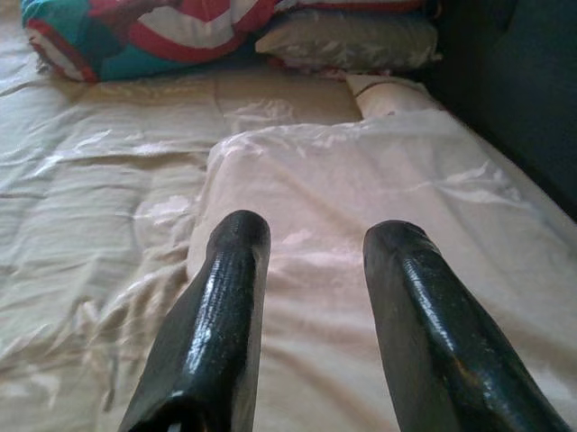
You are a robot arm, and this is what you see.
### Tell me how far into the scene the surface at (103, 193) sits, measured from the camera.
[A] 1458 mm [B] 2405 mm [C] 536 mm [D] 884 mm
C

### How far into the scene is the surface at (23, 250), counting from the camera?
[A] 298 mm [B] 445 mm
B

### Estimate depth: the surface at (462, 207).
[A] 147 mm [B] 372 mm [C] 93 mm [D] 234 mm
B

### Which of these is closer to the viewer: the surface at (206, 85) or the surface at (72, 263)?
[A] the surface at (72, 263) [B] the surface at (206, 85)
A

